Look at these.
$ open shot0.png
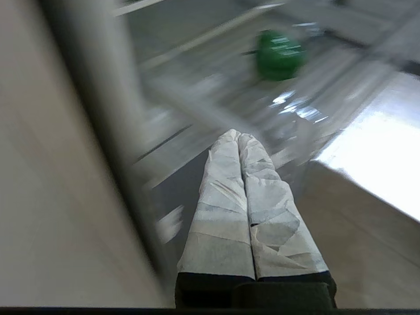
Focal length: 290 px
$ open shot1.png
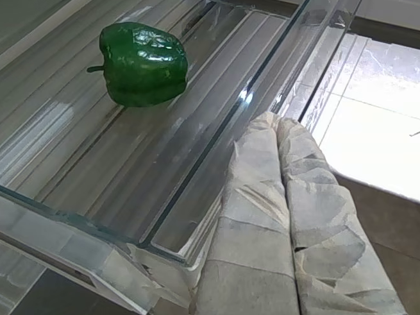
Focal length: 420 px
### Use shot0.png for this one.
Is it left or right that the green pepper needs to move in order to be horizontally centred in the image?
left

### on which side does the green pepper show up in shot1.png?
left

